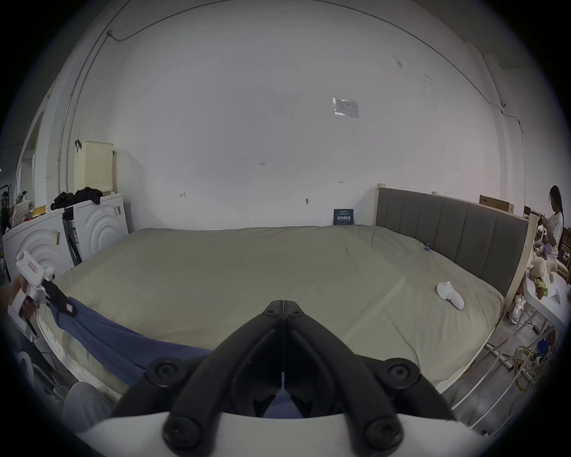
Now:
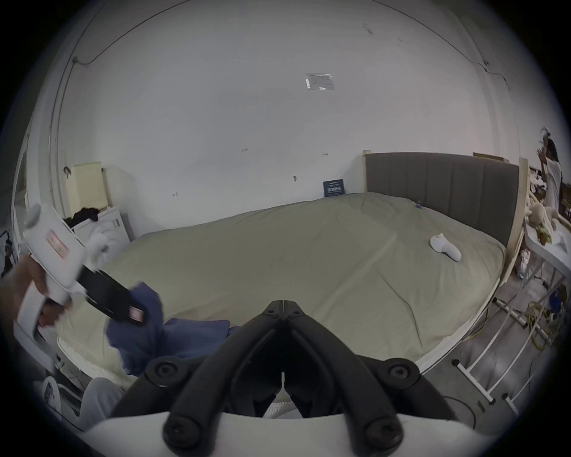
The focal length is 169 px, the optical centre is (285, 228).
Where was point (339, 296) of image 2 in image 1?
[350, 337]
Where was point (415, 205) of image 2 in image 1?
[423, 247]
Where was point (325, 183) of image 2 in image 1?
[335, 210]
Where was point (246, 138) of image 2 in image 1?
[266, 152]
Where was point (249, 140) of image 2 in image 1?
[268, 154]
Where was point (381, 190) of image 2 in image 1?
[390, 226]
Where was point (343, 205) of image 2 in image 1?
[353, 237]
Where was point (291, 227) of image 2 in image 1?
[300, 253]
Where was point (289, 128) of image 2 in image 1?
[310, 149]
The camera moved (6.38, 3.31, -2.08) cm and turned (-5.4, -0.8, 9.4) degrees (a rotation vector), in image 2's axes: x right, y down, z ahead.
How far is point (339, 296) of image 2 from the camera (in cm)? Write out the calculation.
Same point in image 1: (350, 337)
Lens distortion: too large to triangulate
Depth ~ 35.6 cm
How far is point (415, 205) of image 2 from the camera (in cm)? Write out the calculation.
Same point in image 1: (423, 247)
Lens distortion: too large to triangulate
Depth ~ 69.6 cm
